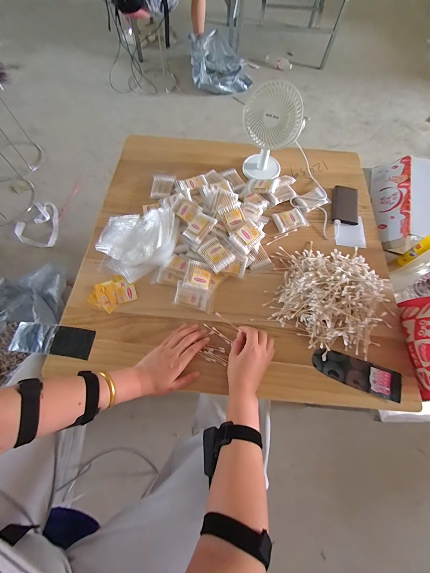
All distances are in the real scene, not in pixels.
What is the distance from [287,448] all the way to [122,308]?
2.577 ft

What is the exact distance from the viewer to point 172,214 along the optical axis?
1.963 feet

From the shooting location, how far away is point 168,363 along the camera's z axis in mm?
461

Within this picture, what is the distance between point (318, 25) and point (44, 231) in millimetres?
2345

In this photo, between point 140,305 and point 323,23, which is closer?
point 140,305

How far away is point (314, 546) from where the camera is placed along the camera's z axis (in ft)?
2.411

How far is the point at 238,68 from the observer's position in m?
1.610

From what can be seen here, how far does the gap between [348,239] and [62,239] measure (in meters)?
1.286

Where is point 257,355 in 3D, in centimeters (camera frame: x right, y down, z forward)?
(8.1, 13.0, 45.0)

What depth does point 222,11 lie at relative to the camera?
69.31 inches

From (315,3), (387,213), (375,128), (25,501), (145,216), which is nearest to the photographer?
(25,501)

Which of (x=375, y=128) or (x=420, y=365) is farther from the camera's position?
(x=375, y=128)

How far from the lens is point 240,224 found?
573 mm

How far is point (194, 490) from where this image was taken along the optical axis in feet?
1.297

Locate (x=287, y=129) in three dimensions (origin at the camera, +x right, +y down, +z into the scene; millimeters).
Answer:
(187, -403, 613)

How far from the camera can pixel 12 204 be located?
141.8 centimetres

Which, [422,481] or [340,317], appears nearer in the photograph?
[340,317]

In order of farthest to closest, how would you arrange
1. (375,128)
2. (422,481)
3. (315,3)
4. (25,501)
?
(315,3) > (375,128) > (422,481) > (25,501)

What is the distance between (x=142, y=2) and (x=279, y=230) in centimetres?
165.1

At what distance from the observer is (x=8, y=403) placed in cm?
29.8

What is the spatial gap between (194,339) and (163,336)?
7.4cm

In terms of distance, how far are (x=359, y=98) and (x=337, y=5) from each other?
59.2 centimetres

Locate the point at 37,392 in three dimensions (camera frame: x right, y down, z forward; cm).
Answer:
(-24.2, 14.5, 32.7)
